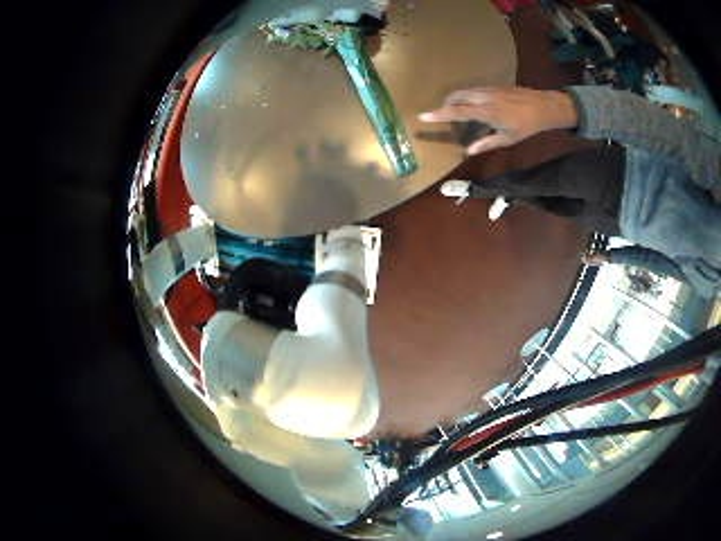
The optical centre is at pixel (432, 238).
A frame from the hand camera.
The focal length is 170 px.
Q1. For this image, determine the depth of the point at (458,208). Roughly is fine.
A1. about 116 cm

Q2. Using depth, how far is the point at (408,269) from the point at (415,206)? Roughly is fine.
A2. about 45 cm

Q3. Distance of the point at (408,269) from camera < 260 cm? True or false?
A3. true

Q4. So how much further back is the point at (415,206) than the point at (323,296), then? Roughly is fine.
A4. about 91 cm

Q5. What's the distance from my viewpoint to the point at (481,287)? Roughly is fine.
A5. about 142 cm

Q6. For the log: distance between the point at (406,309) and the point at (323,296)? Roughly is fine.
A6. about 122 cm

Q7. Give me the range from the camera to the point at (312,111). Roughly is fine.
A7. about 19 cm

